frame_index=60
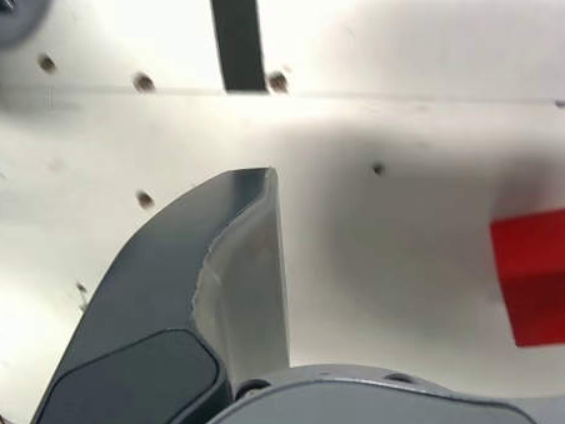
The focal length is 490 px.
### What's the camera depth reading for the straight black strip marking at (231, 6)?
Approx. 19.7 centimeters

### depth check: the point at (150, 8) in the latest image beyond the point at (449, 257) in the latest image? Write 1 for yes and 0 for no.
0

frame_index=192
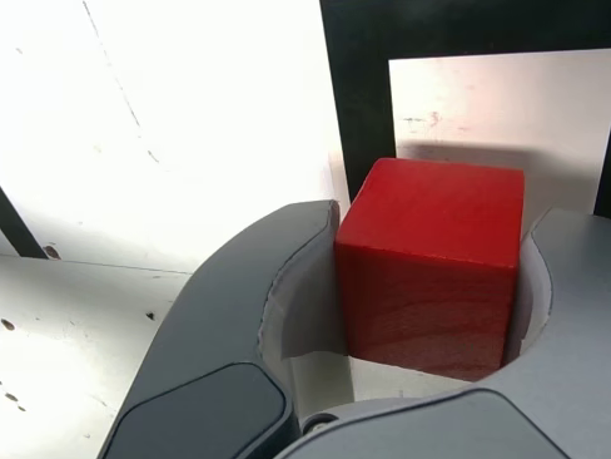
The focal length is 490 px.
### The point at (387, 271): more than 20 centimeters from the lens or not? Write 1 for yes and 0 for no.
0

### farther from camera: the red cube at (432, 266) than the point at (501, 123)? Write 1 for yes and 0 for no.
0

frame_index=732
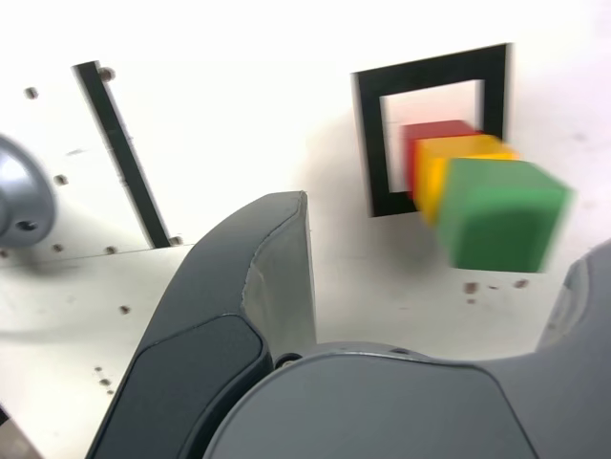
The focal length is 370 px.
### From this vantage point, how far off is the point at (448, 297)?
Approx. 31.9 centimeters

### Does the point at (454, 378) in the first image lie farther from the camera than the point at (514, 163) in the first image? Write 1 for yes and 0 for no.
1

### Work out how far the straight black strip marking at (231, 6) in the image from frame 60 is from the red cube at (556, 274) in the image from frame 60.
Approx. 16.3 centimeters

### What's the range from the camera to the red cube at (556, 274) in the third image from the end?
Approx. 18.2 centimeters

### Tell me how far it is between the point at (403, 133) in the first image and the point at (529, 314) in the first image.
Approx. 8.9 centimeters

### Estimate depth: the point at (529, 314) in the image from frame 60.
Approx. 19.4 centimeters

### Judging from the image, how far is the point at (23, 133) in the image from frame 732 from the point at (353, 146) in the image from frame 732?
Approx. 25.4 centimeters

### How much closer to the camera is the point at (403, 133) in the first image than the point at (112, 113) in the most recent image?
6.4 centimeters

